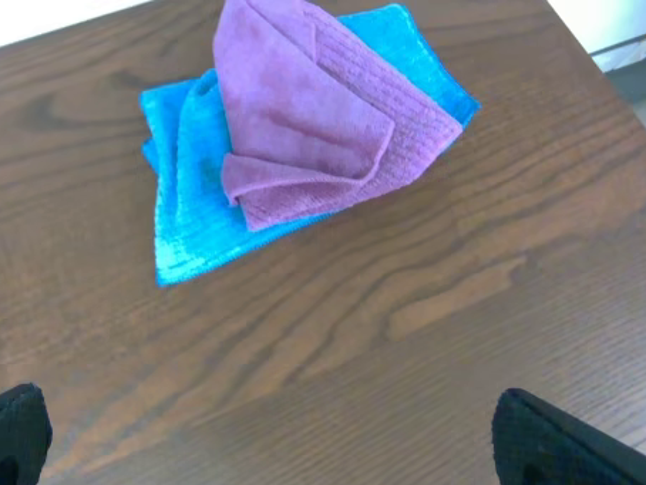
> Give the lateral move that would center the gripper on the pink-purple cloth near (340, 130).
Right 0.051 m.
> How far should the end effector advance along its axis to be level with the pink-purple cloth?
~0.255 m.
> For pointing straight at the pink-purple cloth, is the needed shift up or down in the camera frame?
Up.
